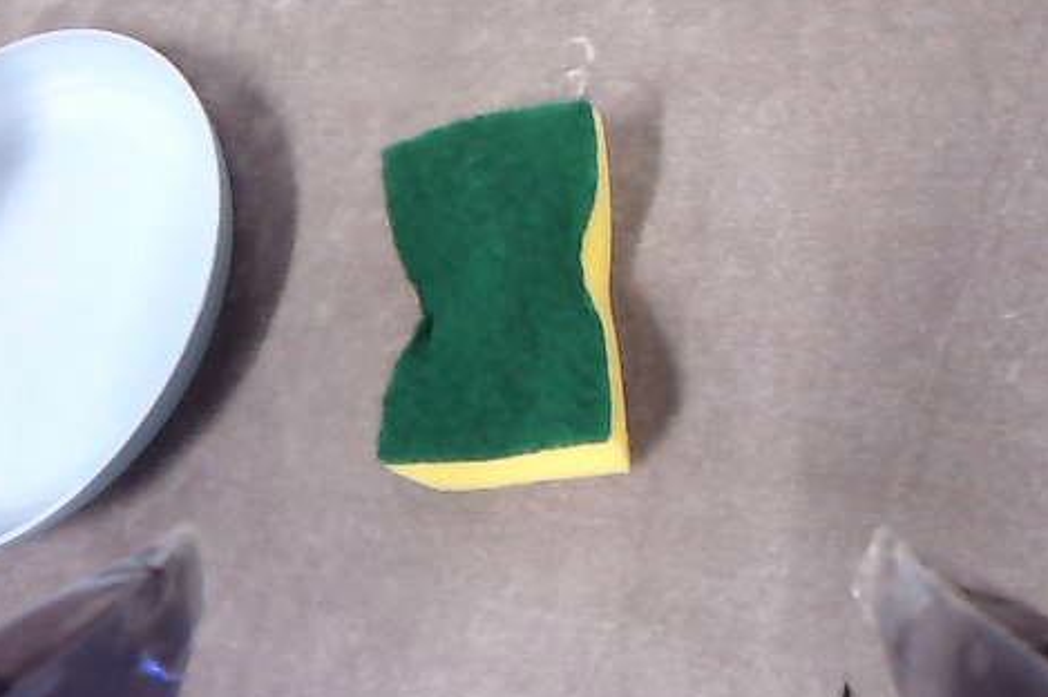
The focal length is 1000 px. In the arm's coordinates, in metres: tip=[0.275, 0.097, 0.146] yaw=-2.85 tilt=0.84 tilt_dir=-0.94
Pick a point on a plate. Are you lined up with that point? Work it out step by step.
Plate: at (23, 258)
Going straight down, the gripper lands at: (724, 675)
Offset right in the image ~ -0.254 m
Offset up in the image ~ 0.157 m
Image right, in the arm's axes = (cos(yaw), sin(yaw)) = (cos(-2.85), sin(-2.85)) = (-0.958, -0.287)
Image up, in the arm's axes = (-sin(yaw), cos(yaw)) = (0.287, -0.958)
Move = offset right * image right + offset up * image up = -0.254 * (-0.958, -0.287) + 0.157 * (0.287, -0.958) = (0.288, -0.078) m
Goal = tip + move = (0.275, 0.097) + (0.288, -0.078) = (0.563, 0.019) m
Distance to move = sqrt(0.288**2 + (-0.078)**2) = 0.298 m
Lined up (within 0.02 m)? 0.298 >= 0.02, so no
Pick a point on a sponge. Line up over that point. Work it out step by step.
Sponge: at (506, 389)
Going straight down, the gripper lands at: (724, 675)
Offset right in the image ~ -0.046 m
Offset up in the image ~ 0.068 m
Image right, in the arm's axes = (cos(yaw), sin(yaw)) = (cos(-2.85), sin(-2.85)) = (-0.958, -0.287)
Image up, in the arm's axes = (-sin(yaw), cos(yaw)) = (0.287, -0.958)
Move = offset right * image right + offset up * image up = -0.046 * (-0.958, -0.287) + 0.068 * (0.287, -0.958) = (0.064, -0.052) m
Goal = tip + move = (0.275, 0.097) + (0.064, -0.052) = (0.339, 0.045) m
Distance to move = sqrt(0.064**2 + (-0.052)**2) = 0.082 m
Already lined up (within 0.02 m)? 0.082 >= 0.02, so no
